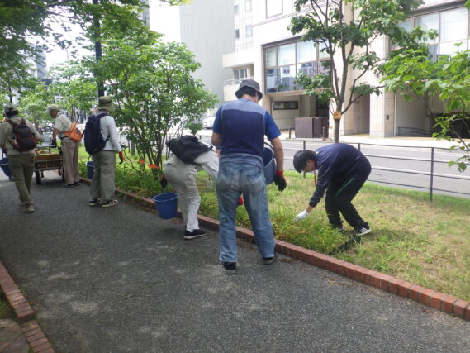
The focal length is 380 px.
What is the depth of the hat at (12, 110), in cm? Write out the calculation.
Opposite edges: (3, 111), (18, 111)
True span parallel to the image plane: about 23.7 cm
Span in pixels = 18 - 3 = 15 px
Depth = focal length * true span / span in pixels = 380 * 23.7 / 15 = 600.4 cm
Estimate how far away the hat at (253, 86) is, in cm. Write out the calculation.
Opposite edges: (235, 93), (262, 93)
True span parallel to the image plane: about 24.1 cm
Span in pixels = 262 - 235 = 27 px
Depth = focal length * true span / span in pixels = 380 * 24.1 / 27 = 339.2 cm
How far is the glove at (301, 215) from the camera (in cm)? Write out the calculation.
Opposite edges: (294, 220), (307, 212)
True span parallel to the image plane: about 16.6 cm
Span in pixels = sqrt((307 - 294)^2 + (220 - 212)^2) = 15 px
Depth = focal length * true span / span in pixels = 380 * 16.6 / 15 = 420.5 cm
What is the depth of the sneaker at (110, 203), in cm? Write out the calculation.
Opposite edges: (100, 205), (117, 201)
True span parallel to the image plane: about 28.0 cm
Span in pixels = sqrt((117 - 100)^2 + (205 - 201)^2) = 17 px
Depth = focal length * true span / span in pixels = 380 * 28.0 / 17 = 625.9 cm
